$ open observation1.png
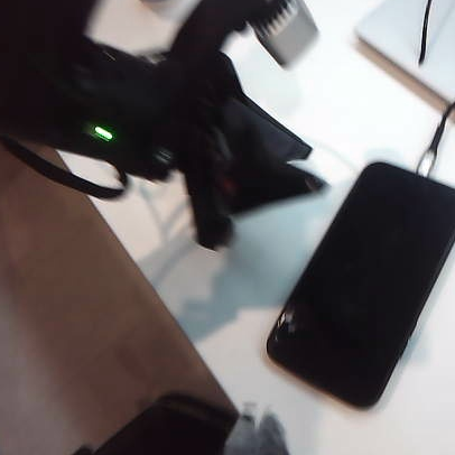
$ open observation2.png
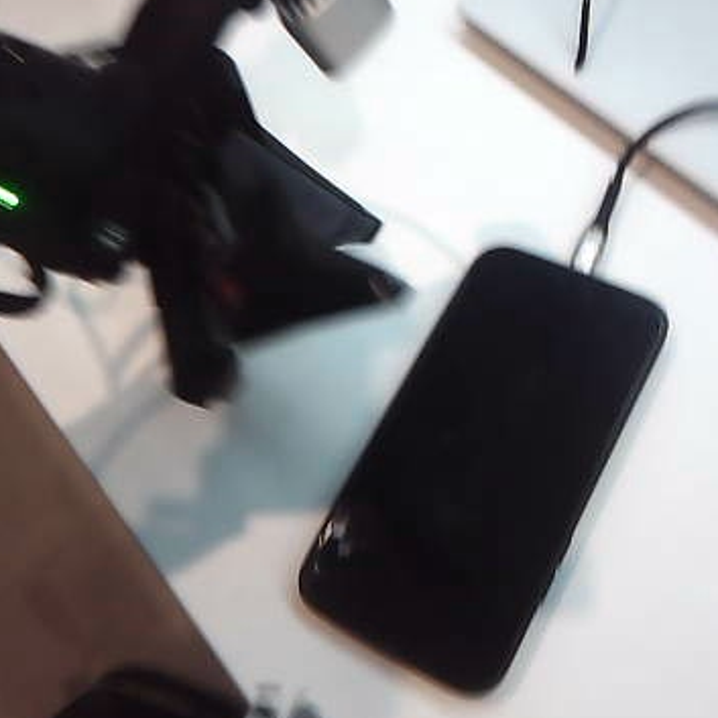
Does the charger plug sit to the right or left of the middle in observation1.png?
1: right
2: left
1: right
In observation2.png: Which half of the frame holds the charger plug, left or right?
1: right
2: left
1: right
